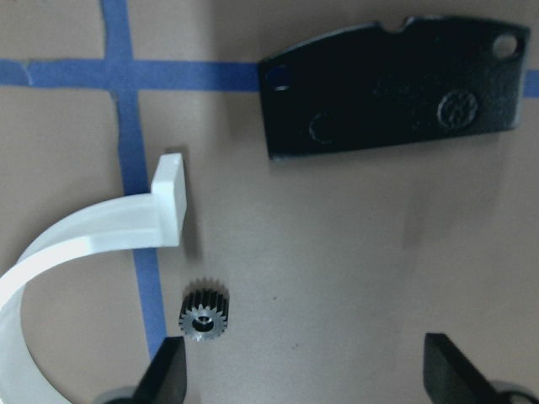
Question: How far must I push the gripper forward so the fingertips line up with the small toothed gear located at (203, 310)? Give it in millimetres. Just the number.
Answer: 10

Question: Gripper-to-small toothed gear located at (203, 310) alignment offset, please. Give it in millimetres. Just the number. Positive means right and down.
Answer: (-42, -10)

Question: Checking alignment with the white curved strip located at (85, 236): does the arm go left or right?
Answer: left

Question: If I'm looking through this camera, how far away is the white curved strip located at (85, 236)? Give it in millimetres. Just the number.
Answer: 135

